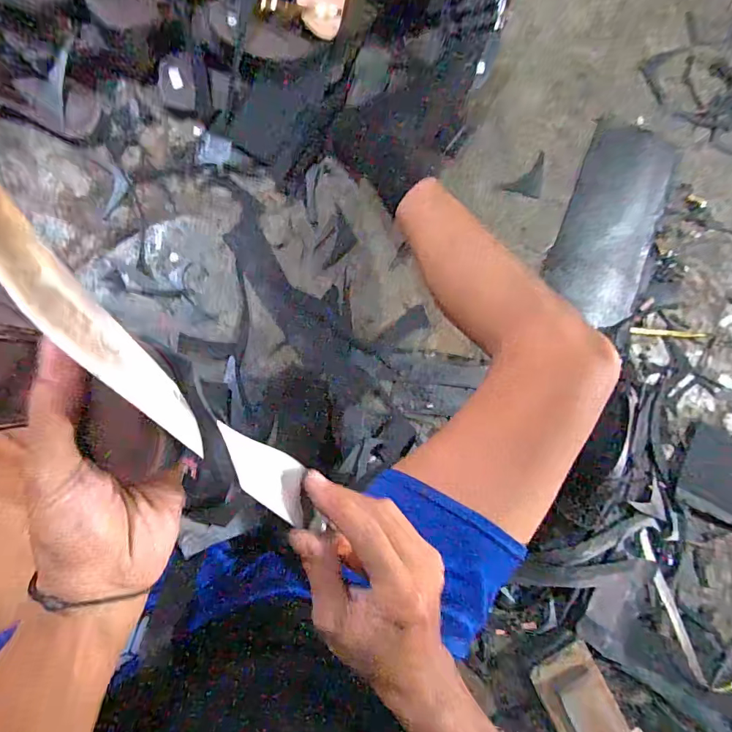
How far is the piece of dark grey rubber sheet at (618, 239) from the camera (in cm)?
65.1
